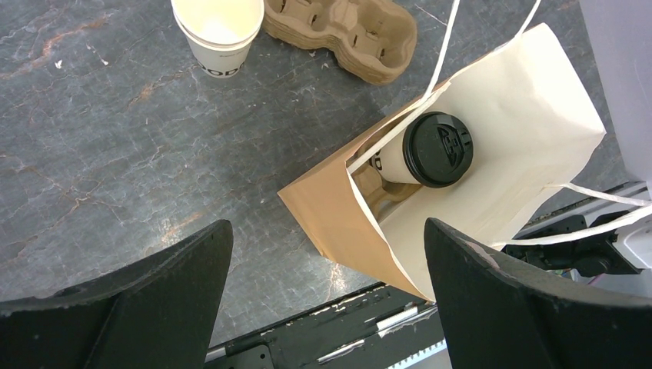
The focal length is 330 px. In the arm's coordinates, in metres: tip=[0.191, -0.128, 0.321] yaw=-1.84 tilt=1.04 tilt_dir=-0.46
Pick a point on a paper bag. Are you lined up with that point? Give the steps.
Paper bag: pixel (530, 115)
Spot straight below the gripper: (260, 227)
Gap right in the image ~ 0.228 m
Gap up in the image ~ 0.102 m
Image right, in the arm's axes = (cos(yaw), sin(yaw)) = (cos(-1.84), sin(-1.84)) = (-0.266, -0.964)
Image up, in the arm's axes = (-sin(yaw), cos(yaw)) = (0.964, -0.266)
Move = gap right * image right + gap up * image up = 0.228 * (-0.266, -0.964) + 0.102 * (0.964, -0.266) = (0.038, -0.247) m
Target = tip + move = (0.191, -0.128) + (0.038, -0.247) = (0.229, -0.375) m
Length of the move = sqrt(0.038**2 + (-0.247)**2) = 0.250 m
Lined up (within 0.02 m)? 0.250 >= 0.02, so no
